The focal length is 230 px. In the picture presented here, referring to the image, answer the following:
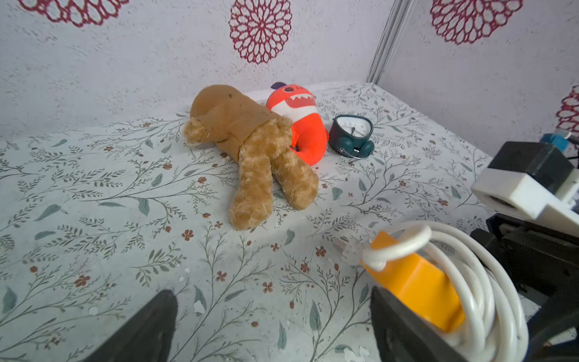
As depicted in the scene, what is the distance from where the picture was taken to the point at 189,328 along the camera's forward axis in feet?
0.82

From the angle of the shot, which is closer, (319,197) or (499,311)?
(499,311)

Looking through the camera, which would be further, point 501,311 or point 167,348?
point 501,311

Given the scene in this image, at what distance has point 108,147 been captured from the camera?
0.41 metres

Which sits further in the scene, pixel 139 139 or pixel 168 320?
pixel 139 139

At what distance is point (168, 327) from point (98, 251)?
0.29 m

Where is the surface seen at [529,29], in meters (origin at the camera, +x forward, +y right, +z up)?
(0.517, 0.534, 0.318)

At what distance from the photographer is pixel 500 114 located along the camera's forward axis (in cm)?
59.6

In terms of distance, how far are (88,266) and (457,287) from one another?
38.4cm

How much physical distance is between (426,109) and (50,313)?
3.080 feet

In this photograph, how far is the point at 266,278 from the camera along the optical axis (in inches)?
11.79

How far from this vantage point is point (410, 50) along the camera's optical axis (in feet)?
2.45

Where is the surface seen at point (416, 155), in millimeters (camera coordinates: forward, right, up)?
(537, 294, 57)

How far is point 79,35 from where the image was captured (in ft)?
1.22

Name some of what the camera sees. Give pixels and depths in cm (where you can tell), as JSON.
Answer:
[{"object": "strip", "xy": [416, 284], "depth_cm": 15.9}, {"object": "coiled cord", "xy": [475, 287]}]

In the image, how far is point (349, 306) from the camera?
0.960 ft

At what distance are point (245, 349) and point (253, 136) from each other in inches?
9.96

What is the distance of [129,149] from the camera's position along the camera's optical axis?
0.41 meters
